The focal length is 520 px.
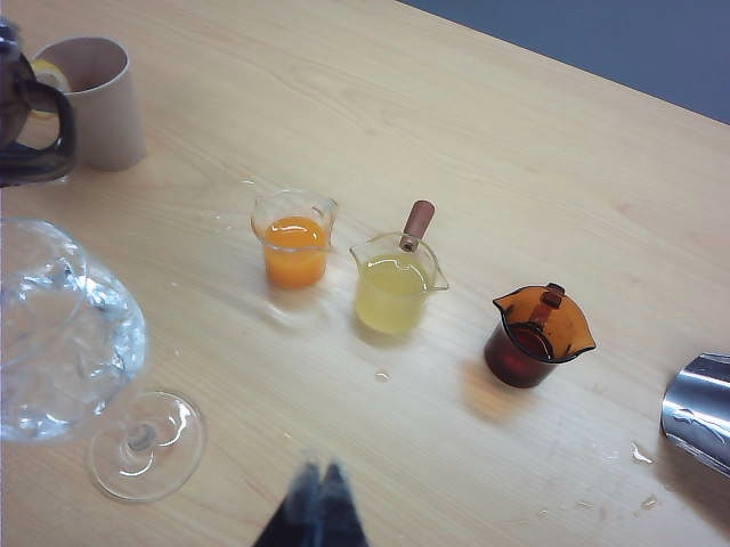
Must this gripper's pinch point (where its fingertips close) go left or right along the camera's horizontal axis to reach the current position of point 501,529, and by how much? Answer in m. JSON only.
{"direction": "right", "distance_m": 0.093}

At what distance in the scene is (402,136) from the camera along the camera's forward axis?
0.53 metres

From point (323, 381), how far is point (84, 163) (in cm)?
30.1

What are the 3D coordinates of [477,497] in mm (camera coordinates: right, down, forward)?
(71, 151, 348)

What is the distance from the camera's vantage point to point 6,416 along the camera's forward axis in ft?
0.64

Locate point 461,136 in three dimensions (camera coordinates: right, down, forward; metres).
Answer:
(0.093, -0.141, 0.539)

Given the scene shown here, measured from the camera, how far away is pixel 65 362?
20.4cm

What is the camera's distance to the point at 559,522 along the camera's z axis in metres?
0.34

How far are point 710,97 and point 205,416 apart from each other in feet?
2.00

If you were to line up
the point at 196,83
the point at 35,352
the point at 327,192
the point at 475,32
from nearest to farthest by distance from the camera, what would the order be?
the point at 35,352 → the point at 327,192 → the point at 196,83 → the point at 475,32

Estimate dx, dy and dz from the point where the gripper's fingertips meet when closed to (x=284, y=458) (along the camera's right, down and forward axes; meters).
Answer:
(-0.050, 0.089, 0.255)

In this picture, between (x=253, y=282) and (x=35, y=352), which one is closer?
(x=35, y=352)

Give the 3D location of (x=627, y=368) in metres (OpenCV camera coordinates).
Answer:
(0.201, 0.076, 0.409)

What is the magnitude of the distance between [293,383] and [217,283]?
10.7cm

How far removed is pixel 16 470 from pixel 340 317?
0.24 m

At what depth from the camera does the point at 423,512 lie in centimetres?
34.0

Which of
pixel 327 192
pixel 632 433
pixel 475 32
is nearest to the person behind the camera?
pixel 632 433

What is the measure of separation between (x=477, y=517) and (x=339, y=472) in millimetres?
95

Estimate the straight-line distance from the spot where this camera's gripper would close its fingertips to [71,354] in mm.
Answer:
156

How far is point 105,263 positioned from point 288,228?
15.2 cm

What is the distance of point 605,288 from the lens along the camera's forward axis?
0.45 meters

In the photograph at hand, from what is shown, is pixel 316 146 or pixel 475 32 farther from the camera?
pixel 475 32

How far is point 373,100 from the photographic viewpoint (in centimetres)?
55.8

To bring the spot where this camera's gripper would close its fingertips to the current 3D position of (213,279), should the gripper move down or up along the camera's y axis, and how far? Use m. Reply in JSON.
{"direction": "up", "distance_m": 0.031}

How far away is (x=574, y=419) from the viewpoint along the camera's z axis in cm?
38.3

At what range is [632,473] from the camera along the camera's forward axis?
365 mm

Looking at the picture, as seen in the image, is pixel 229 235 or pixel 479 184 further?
pixel 479 184
